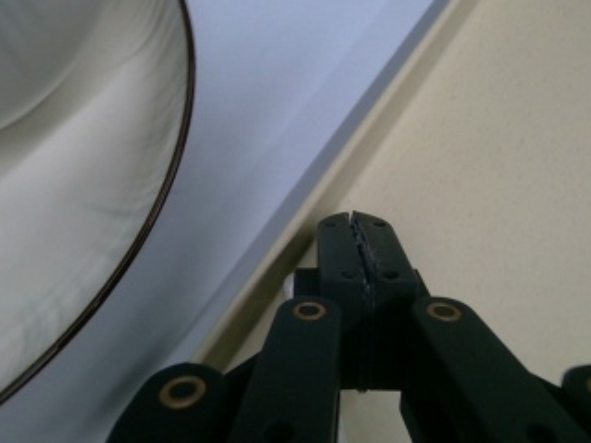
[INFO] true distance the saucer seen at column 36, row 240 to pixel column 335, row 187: 81 mm
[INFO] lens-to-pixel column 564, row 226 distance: 123 mm
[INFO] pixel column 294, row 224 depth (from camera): 109 mm
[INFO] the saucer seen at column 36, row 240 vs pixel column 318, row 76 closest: The saucer seen at column 36, row 240
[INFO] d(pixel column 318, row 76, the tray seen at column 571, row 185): 93 mm
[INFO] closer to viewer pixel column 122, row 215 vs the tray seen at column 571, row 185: Pixel column 122, row 215
